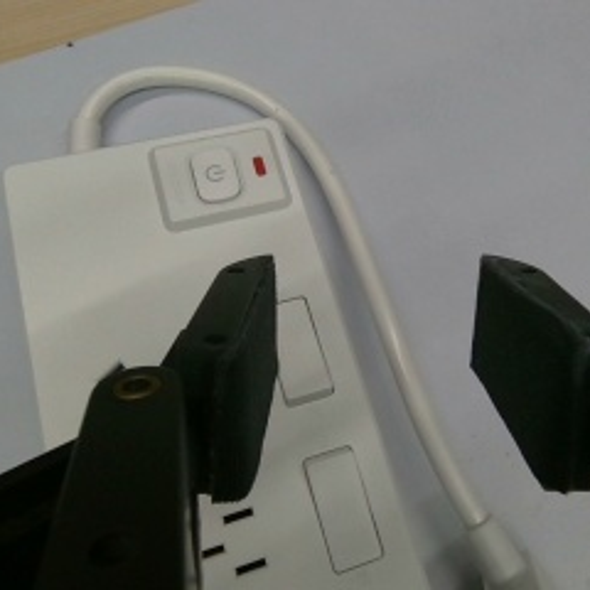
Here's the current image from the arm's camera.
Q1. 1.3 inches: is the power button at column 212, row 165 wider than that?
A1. no

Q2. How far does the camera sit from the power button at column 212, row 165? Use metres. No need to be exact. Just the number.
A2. 0.16

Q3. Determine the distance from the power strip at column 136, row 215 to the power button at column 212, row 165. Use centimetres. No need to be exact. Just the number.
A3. 3

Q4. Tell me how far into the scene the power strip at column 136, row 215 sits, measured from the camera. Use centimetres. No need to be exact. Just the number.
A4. 16

